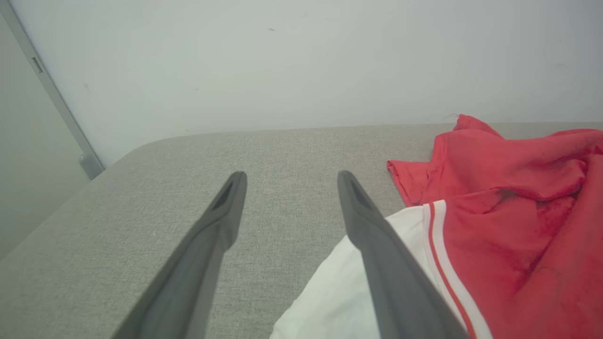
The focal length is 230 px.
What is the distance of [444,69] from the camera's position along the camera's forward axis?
520mm

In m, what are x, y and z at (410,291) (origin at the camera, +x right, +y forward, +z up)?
(0.027, 0.056, -0.032)

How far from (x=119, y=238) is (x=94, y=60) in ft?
1.85

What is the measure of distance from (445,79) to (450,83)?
0.052ft

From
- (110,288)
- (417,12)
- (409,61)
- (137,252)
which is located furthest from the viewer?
(409,61)

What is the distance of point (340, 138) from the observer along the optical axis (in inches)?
15.44

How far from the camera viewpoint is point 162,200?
0.930ft

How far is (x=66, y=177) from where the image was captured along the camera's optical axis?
2.071 feet

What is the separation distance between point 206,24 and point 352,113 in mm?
395

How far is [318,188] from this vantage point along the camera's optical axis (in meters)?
0.27

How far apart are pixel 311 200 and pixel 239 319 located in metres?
0.13

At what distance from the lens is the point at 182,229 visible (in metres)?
0.24

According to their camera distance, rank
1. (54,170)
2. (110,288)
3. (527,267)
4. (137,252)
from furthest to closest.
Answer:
(54,170), (137,252), (110,288), (527,267)

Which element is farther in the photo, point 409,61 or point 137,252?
point 409,61

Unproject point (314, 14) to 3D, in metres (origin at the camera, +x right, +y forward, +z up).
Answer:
(0.030, 0.479, 0.311)

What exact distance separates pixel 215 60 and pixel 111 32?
0.25 m

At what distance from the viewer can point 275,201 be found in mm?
260

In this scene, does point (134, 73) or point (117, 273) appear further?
point (134, 73)

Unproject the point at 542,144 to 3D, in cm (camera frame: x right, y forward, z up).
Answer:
(24.4, 22.0, 1.7)

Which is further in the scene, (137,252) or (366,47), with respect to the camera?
(366,47)

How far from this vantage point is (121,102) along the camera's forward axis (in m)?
0.62

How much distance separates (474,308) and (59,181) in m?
0.92

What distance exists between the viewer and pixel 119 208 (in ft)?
0.92
